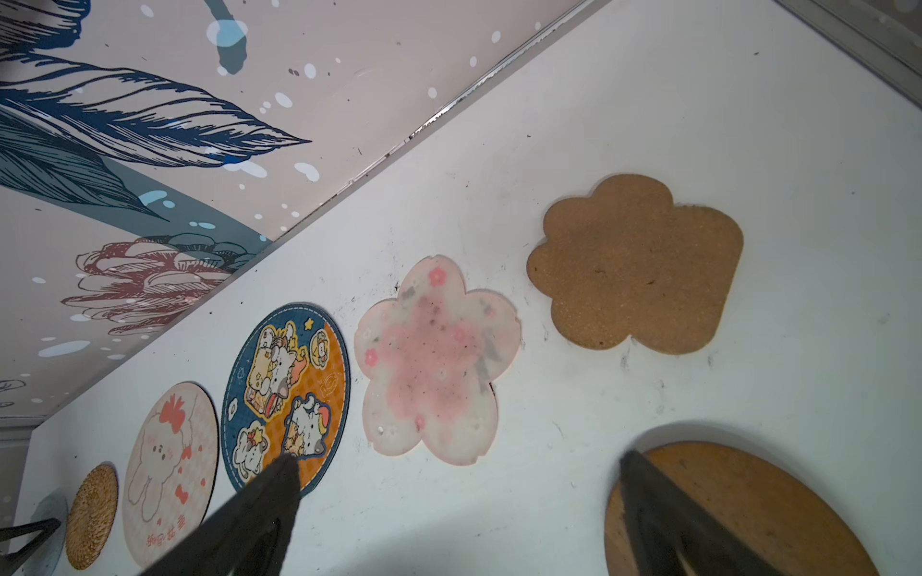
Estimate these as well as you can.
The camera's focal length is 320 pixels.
- Please say whether the scuffed brown disc coaster at x=754, y=498 lies to the right of the robot's hand. Answer yes or no.
= yes
- Please say whether the pink flower-shaped coaster at x=440, y=339 lies to the right of the robot's hand. Answer yes or no.
= no
- Project the fingertip-to-scuffed brown disc coaster at x=754, y=498 vector onto the approach axis: how long is it? Answer in cm.
= 3.7
- depth of the pink flower-shaped coaster at x=440, y=339
Answer in cm.
= 26.6
